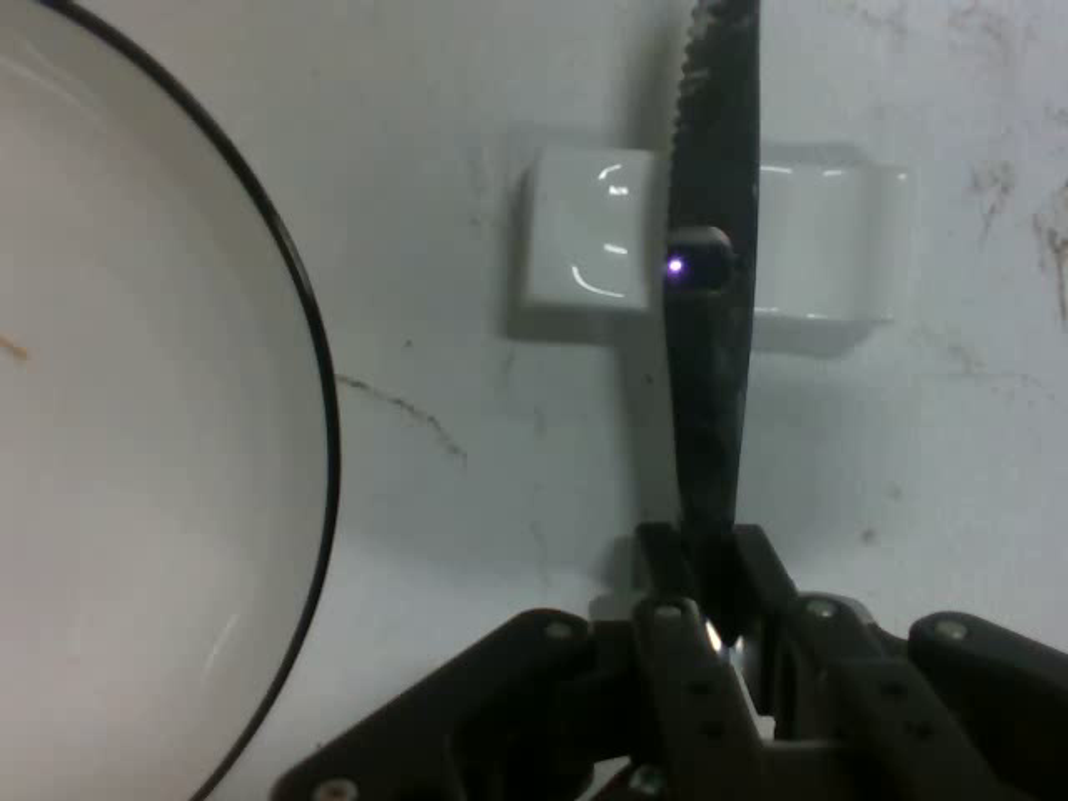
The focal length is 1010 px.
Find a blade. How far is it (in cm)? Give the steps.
Pixel: (710, 267)
Edges: (666, 262), (753, 267)
Apparent size = √((753 - 666)² + (267 - 262)²) = 87 px
True size ≈ 1.4 cm
Depth = focal length × true size / apparent size = 1010 × 1.4 / 87 = 16.3 cm
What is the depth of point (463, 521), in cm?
20.4
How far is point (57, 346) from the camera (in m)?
0.200
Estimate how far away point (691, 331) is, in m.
0.168
